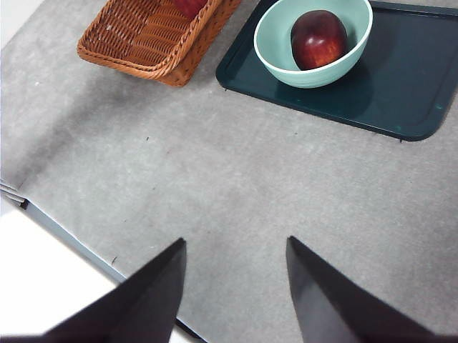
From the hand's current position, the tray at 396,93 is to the right.
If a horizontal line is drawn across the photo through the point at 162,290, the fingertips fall above it.
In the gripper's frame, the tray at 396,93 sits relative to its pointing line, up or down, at 2.6 centimeters up.
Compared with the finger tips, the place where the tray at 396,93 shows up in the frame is higher.
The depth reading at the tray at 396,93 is 33.0 centimeters.
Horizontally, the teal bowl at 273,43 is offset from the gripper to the right.
